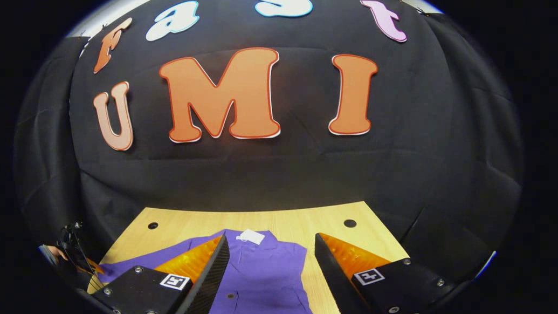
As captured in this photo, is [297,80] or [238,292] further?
[297,80]

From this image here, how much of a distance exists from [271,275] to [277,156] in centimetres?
41.7

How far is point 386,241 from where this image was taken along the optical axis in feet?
1.539

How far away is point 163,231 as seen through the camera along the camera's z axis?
52.7cm

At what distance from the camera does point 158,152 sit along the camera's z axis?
51.2 cm

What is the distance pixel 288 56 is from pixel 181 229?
783mm

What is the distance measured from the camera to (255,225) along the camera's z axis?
627 millimetres

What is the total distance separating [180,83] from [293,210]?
0.699 metres

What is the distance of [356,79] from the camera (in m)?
0.449

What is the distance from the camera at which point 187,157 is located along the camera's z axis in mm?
535

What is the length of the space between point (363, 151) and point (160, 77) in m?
0.742

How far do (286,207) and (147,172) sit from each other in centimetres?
60.7

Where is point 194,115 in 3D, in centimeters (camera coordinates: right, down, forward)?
(-24.9, -14.3, 46.3)

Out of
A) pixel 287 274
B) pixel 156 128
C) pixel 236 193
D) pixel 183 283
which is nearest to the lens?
pixel 183 283

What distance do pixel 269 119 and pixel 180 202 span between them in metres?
0.550

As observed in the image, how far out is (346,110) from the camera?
1.631 ft

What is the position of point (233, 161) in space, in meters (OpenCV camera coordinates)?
(-0.150, 0.017, 0.560)

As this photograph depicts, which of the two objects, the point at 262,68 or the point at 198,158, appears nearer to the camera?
the point at 262,68

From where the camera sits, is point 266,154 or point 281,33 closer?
point 281,33

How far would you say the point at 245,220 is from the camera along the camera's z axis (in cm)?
65.3

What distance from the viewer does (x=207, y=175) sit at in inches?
22.92

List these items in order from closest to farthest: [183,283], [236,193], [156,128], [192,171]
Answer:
[183,283], [156,128], [192,171], [236,193]

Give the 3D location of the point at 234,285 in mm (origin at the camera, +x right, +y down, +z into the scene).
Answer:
(-105, 370, 314)
